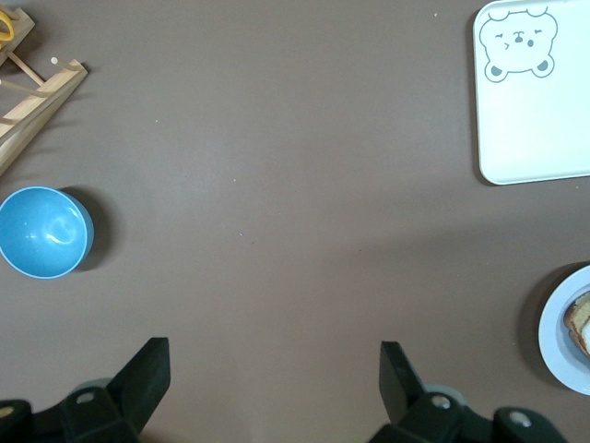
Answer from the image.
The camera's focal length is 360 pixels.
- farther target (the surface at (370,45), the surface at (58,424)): the surface at (370,45)
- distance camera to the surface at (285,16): 53cm
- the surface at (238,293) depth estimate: 57cm
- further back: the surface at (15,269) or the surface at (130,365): the surface at (15,269)
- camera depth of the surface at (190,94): 54cm
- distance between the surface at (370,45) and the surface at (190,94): 28cm
